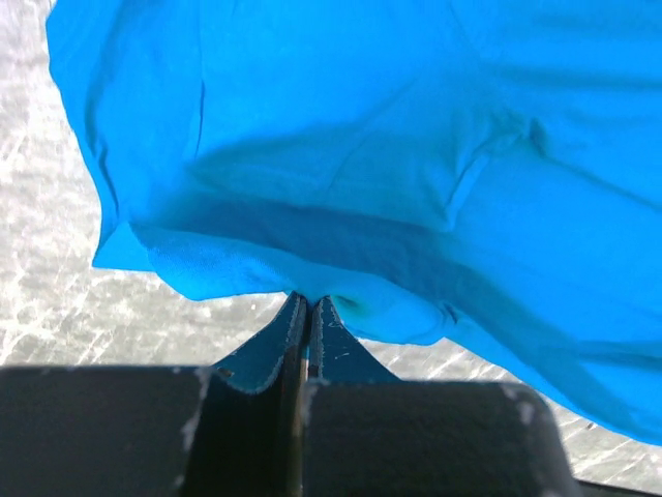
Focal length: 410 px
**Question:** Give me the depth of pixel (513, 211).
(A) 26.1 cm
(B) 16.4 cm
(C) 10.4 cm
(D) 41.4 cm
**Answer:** A

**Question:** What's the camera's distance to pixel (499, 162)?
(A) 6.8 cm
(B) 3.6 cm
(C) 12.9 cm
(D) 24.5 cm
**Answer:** D

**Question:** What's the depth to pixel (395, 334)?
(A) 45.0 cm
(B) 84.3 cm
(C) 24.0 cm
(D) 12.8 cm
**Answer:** C

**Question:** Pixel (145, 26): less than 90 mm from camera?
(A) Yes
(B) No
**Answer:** B

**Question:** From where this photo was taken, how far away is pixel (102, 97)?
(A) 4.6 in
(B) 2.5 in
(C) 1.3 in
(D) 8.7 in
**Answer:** D

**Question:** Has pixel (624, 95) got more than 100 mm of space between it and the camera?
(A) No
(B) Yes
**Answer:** B

